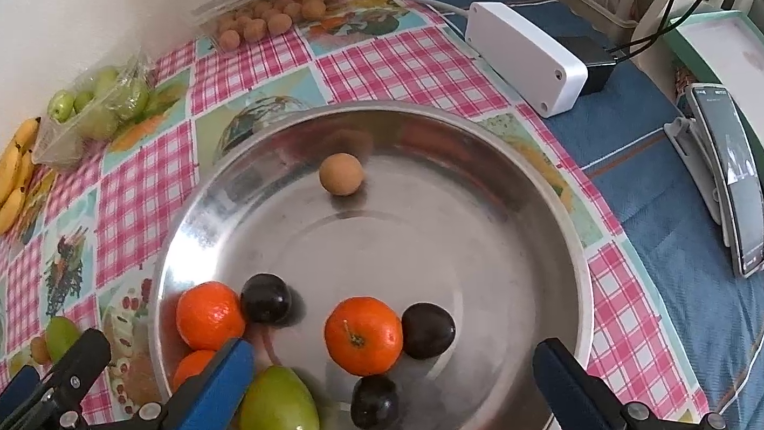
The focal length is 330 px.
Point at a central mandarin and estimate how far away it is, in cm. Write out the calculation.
Location: (363, 335)
Opposite edges: (358, 296), (368, 375)
Size in pixels = √((368 − 358)² + (375 − 296)²) = 80 px
Real size ≈ 3.6 cm
Distance = focal length × real size ÷ size in pixels = 330 × 3.6 ÷ 80 = 14.8 cm
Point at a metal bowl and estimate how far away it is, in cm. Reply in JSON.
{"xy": [555, 220], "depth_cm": 14.9}
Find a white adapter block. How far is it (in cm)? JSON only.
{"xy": [528, 56], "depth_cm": 19.8}
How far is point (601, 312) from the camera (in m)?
0.159
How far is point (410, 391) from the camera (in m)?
0.154
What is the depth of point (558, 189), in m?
0.191
